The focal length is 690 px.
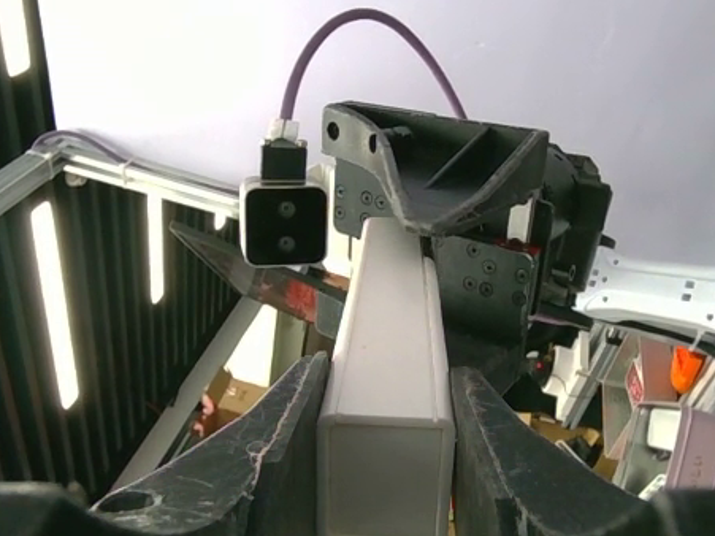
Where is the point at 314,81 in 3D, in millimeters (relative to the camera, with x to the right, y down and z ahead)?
(-47, -214, 805)

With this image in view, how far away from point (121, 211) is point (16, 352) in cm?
87.8

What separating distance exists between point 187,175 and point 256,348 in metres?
3.69

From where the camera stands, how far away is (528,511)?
2.60 inches

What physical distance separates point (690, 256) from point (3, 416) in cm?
309.0

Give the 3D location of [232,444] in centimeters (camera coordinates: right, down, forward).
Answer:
(-1.7, 2.4, 9.3)

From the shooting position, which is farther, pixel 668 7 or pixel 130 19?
pixel 130 19

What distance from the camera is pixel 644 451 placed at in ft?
3.10

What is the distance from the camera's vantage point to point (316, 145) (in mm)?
852

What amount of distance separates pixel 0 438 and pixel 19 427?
11.8 cm

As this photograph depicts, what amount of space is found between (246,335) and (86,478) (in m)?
1.26

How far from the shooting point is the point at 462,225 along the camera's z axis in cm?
20.8

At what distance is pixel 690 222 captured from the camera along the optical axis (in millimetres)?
773

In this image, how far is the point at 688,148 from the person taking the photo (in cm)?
72.4

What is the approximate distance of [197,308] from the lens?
14.691 feet

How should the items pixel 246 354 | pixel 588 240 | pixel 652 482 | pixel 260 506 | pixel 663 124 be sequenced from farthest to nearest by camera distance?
pixel 246 354 → pixel 652 482 → pixel 663 124 → pixel 588 240 → pixel 260 506

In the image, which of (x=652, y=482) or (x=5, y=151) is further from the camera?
(x=5, y=151)

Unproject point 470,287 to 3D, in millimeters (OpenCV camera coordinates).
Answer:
(48, 9, 287)

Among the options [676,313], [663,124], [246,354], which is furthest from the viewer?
[246,354]

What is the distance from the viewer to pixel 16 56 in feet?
8.58

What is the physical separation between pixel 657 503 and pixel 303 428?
76mm

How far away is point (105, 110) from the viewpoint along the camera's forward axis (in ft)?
2.97

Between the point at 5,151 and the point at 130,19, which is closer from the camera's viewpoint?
the point at 130,19
